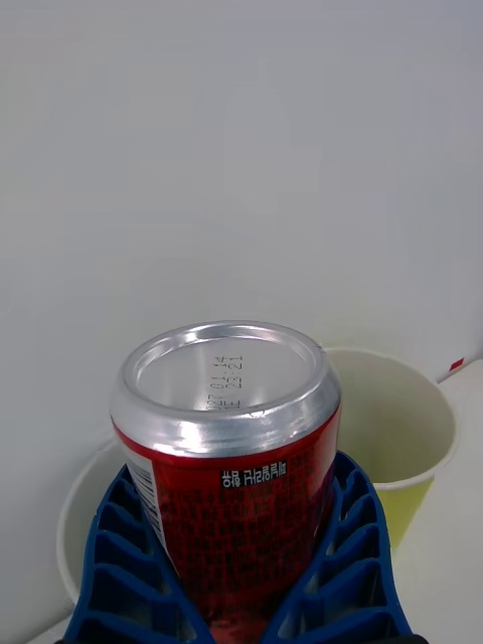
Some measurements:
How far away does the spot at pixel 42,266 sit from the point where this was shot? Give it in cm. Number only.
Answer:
31.1
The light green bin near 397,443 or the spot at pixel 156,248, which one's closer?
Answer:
spot at pixel 156,248
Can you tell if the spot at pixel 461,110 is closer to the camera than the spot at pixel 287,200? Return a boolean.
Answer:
False
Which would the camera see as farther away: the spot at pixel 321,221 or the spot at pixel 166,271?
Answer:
spot at pixel 321,221
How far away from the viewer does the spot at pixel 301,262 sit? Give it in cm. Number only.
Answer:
45.4
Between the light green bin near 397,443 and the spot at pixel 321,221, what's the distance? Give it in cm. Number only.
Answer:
27.8
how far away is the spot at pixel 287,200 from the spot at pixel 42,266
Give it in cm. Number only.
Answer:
24.3
